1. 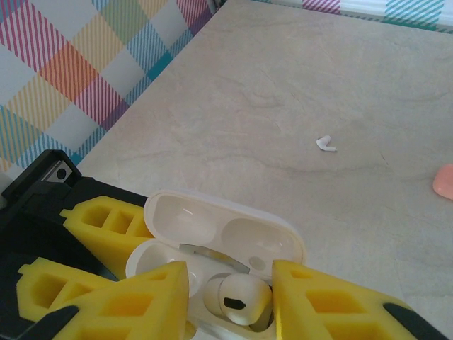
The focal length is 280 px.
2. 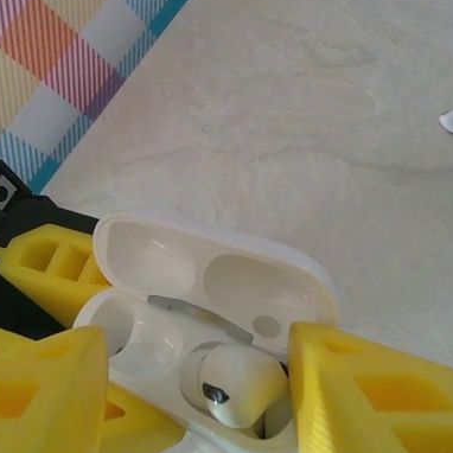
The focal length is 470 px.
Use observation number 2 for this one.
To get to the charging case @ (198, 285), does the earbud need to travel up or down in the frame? up
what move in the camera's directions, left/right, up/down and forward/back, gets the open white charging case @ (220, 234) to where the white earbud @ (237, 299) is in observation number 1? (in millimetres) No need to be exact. right 5; down 17; back 14
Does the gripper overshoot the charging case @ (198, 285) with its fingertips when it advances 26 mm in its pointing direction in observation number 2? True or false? True
